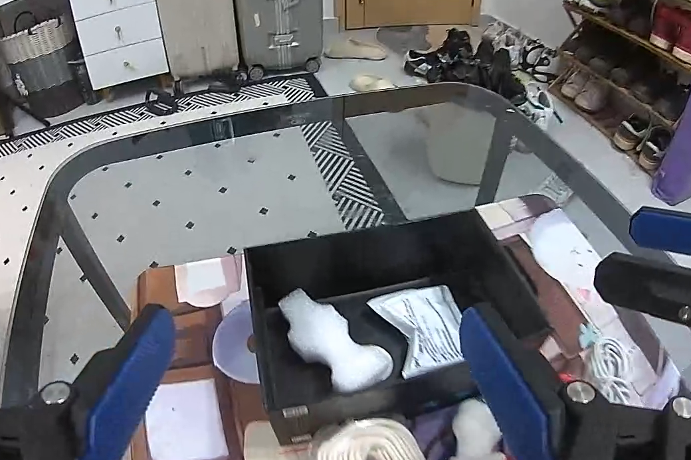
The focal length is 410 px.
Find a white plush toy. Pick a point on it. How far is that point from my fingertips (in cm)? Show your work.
Where the fingertips would meet: pixel (317, 302), depth: about 13.1 cm
White plush toy: pixel (319, 334), depth: about 26.6 cm
Ahead = object depth - fingertip depth = 26.6 - 13.1 = 13.5 cm
Right of the fingertips: about 0.1 cm
Down from the fingertips: about 5.9 cm
Total distance = sqrt(ahead^2 + right^2 + down^2) = sqrt(13.5^2 + 0.1^2 + 5.9^2) = 14.7 cm
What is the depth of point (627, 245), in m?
0.365
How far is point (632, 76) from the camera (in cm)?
112.5
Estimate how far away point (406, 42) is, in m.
1.949
